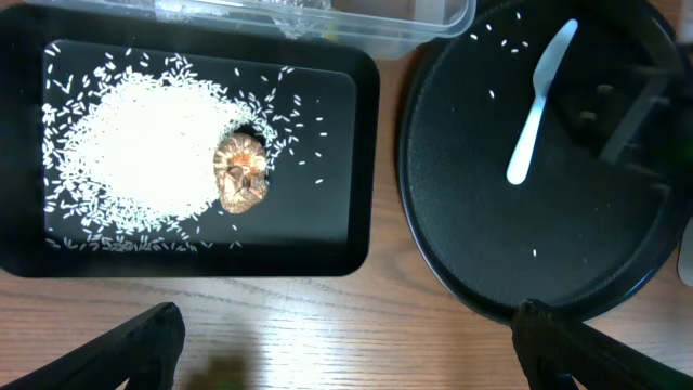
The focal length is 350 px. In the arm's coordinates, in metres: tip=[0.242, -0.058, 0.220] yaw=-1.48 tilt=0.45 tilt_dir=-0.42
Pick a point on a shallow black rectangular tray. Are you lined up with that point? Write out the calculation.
Shallow black rectangular tray: pixel (304, 231)
Going straight down, the gripper lands at: (290, 214)
Error right in the picture ≈ 0.013 m
Error up in the picture ≈ -0.015 m
Picture right, in the arm's axes = (cos(yaw), sin(yaw)) = (cos(-1.48), sin(-1.48)) = (0.091, -0.996)
Picture up, in the arm's axes = (-sin(yaw), cos(yaw)) = (0.996, 0.091)
Move = error right × picture right + error up × picture up = 0.013 × (0.091, -0.996) + (-0.015) × (0.996, 0.091) = (-0.014, -0.014) m
Target = tip + move = (0.242, -0.058) + (-0.014, -0.014) = (0.228, -0.072) m
Distance to move = √((-0.014)² + (-0.014)²) = 0.01980 m
Lined up (within 0.02 m)? 0.01980 < 0.02, so yes
